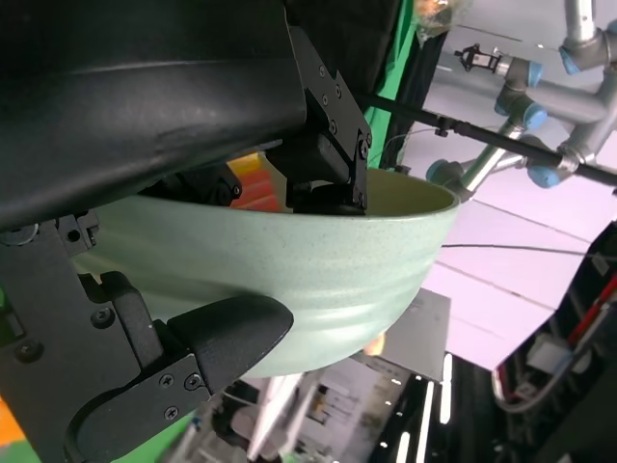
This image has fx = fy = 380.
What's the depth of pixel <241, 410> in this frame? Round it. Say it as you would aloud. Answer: One hundred ninety-three centimetres
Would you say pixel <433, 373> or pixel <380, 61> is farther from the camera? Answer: Pixel <433, 373>
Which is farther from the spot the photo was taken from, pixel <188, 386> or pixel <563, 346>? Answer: Pixel <563, 346>
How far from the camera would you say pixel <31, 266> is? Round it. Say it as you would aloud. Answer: Six centimetres
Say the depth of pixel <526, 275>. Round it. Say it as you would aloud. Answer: One hundred ninety-five centimetres
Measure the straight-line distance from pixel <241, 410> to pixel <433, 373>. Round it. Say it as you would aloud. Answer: One hundred seven centimetres
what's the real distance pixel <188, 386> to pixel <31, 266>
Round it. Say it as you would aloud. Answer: Four centimetres
